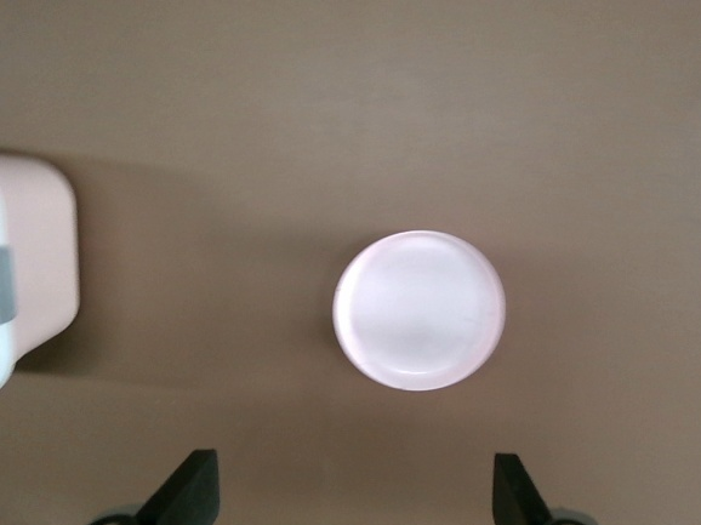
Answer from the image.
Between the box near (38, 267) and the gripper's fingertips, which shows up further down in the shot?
the gripper's fingertips
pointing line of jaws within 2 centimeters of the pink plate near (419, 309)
nope
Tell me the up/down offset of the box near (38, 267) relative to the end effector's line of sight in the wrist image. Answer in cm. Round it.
5 up
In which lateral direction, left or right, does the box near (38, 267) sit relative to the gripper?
left
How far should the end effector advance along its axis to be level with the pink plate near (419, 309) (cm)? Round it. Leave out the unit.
37
